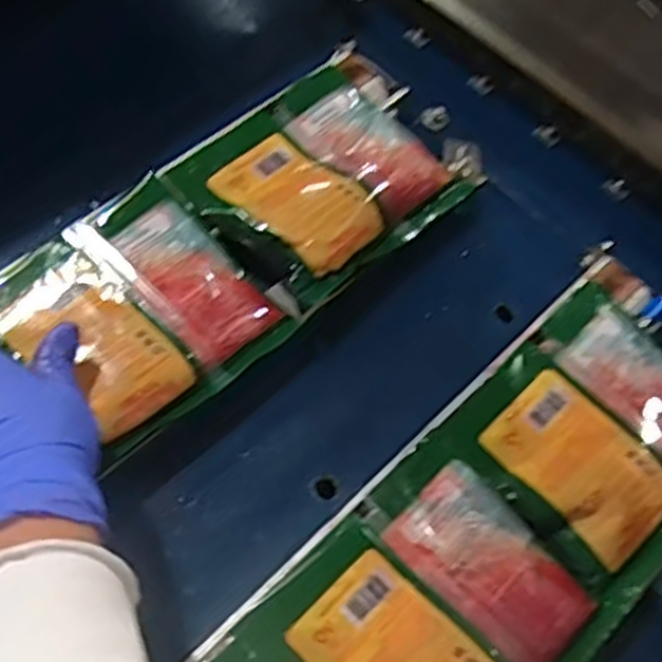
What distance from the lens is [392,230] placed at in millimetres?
521

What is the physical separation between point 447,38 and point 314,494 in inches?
14.81

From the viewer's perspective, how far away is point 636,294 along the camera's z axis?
0.518 metres

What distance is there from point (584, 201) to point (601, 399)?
0.575 feet

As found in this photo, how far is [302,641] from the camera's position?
390 mm

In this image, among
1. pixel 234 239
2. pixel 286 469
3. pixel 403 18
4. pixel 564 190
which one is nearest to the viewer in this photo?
pixel 286 469

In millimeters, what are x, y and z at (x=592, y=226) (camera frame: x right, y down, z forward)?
(176, -70, 557)

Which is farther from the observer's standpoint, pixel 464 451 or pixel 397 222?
pixel 397 222

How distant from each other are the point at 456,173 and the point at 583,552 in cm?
25.9

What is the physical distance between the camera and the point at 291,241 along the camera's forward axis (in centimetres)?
49.3

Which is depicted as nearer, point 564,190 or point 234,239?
point 234,239

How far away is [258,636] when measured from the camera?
389 millimetres

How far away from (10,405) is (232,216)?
19.2cm

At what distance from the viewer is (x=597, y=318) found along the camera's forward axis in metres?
0.491

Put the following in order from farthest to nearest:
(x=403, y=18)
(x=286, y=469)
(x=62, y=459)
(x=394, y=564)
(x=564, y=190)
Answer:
(x=403, y=18) > (x=564, y=190) > (x=286, y=469) > (x=394, y=564) > (x=62, y=459)

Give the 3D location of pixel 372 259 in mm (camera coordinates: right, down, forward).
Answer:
(25, -44, 511)

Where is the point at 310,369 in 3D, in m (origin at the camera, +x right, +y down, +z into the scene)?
(-0.012, 0.022, 0.488)

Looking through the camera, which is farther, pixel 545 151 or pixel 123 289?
pixel 545 151

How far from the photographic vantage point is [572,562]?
0.431m

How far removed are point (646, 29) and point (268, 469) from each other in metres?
0.395

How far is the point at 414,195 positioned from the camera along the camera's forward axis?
1.749 ft

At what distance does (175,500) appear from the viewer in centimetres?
43.7
